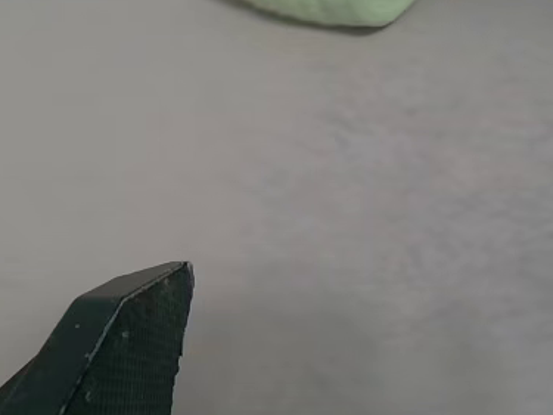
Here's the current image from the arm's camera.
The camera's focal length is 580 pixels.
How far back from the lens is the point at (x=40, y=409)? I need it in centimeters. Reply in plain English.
The z-distance from the camera to the point at (x=40, y=409) is 6.2 cm.
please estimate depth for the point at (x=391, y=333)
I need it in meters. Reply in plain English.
The point at (x=391, y=333) has a depth from the camera of 0.170 m.
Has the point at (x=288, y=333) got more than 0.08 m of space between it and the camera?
Yes
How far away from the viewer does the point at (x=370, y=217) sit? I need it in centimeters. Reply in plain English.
Along the camera's viewing axis, the point at (x=370, y=217) is 20.0 cm out.
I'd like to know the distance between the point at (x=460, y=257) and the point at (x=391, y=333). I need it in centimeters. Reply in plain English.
The point at (x=460, y=257) and the point at (x=391, y=333) are 3.6 cm apart.
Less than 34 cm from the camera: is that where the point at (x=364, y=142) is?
Yes
